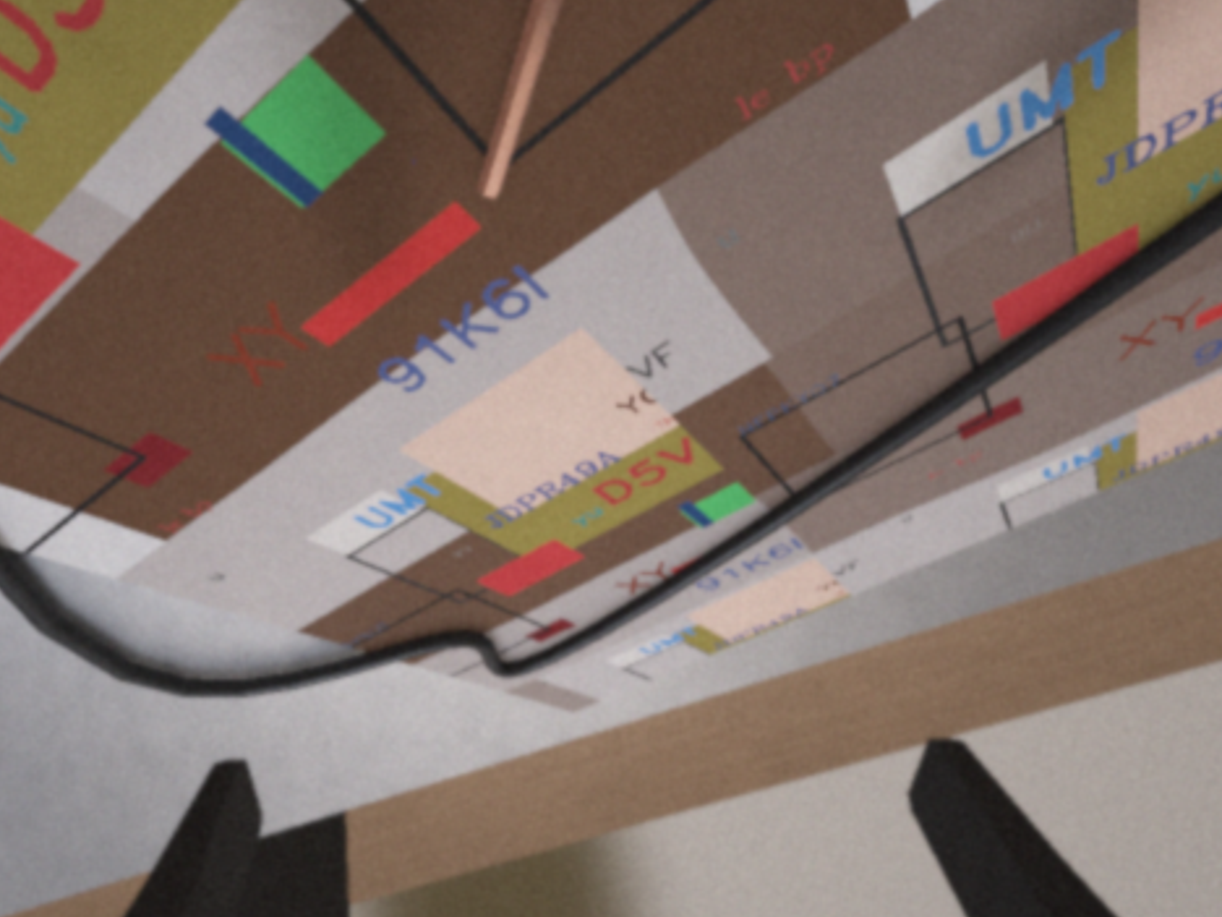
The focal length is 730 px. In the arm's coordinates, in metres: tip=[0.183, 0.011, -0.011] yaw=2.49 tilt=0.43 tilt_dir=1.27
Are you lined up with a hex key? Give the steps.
Hex key: at (533, 40)
Spot straight below the gripper: (497, 371)
Error right in the image ≈ 0.006 m
Error up in the image ≈ 0.068 m
Image right, in the arm's axes = (cos(yaw), sin(yaw)) = (cos(2.49), sin(2.49)) = (-0.795, 0.606)
Image up, in the arm's axes = (-sin(yaw), cos(yaw)) = (-0.606, -0.795)
Move = error right × image right + error up × image up = 0.006 × (-0.795, 0.606) + 0.068 × (-0.606, -0.795) = (-0.046, -0.050) m
Target = tip + move = (0.183, 0.011) + (-0.046, -0.050) = (0.137, -0.039) m
Distance to move = √((-0.046)² + (-0.050)²) = 0.068 m
Lined up (within 0.02 m)? 0.068 ≥ 0.02, so no
